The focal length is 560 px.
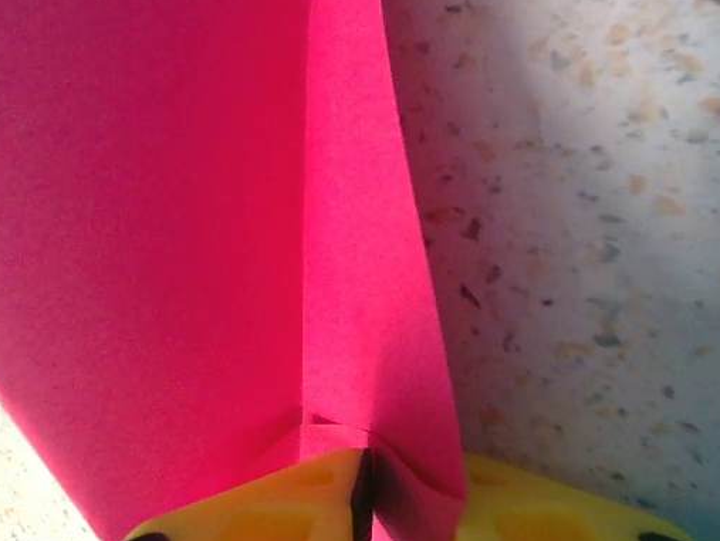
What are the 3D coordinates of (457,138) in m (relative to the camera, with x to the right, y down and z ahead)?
(0.015, -0.020, 0.081)

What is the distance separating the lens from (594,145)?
7.0 cm

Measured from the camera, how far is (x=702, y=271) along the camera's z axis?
2.53 inches

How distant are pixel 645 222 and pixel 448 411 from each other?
35mm

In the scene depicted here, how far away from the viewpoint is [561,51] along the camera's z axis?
0.231ft

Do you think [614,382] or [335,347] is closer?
[614,382]

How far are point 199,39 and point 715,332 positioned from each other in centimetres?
8.6

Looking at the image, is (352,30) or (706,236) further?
(352,30)

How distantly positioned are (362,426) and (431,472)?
2.1 centimetres

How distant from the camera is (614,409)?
7.3 cm

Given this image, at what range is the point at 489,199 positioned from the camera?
8.0cm

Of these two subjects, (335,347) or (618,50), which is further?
(335,347)

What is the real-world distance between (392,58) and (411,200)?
24 millimetres

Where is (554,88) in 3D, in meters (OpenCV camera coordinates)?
(0.026, -0.024, 0.072)

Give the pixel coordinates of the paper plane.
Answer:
[149,208]

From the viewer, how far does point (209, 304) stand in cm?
10.5

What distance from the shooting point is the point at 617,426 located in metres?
0.07

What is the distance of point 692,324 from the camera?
0.07m
